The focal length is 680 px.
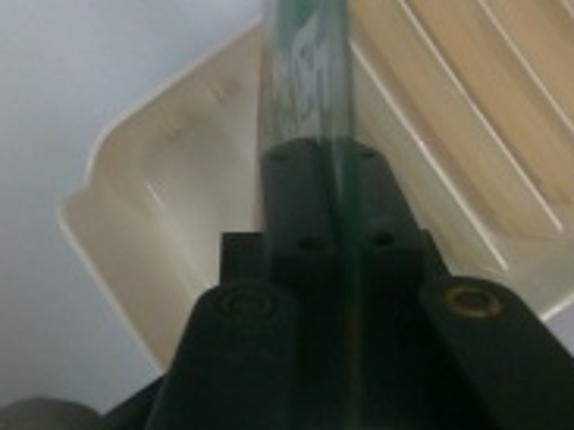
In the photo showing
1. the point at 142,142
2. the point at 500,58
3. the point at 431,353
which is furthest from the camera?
the point at 142,142

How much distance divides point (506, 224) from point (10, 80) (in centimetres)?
23.8

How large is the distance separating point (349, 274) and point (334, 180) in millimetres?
23

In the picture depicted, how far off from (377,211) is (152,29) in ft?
0.808

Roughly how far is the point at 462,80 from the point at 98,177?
16.0 centimetres

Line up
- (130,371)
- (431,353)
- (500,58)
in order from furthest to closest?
(130,371) > (500,58) > (431,353)

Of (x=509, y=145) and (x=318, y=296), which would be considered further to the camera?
(x=509, y=145)

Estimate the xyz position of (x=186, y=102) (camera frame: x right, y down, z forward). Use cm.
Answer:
(-4.5, -5.0, 29.8)

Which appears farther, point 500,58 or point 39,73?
point 39,73

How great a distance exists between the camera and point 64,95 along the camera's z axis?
31.5 cm

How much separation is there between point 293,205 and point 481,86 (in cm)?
21.8

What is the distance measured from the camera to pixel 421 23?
0.289 m

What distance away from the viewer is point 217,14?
0.311 m

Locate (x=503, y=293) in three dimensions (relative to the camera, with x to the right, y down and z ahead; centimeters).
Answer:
(2.5, 0.9, 8.0)

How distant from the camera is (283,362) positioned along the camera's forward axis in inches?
2.69

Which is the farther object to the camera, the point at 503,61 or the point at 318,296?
the point at 503,61

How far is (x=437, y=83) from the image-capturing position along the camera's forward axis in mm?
297

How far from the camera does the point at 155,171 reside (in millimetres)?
316

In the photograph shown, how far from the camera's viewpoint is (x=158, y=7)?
31.1 centimetres

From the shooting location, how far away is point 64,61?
1.028 feet

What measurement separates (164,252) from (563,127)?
182 millimetres

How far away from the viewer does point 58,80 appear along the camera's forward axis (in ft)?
1.031

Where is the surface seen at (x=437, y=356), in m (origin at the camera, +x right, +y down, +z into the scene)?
(0.015, 0.014, 0.072)
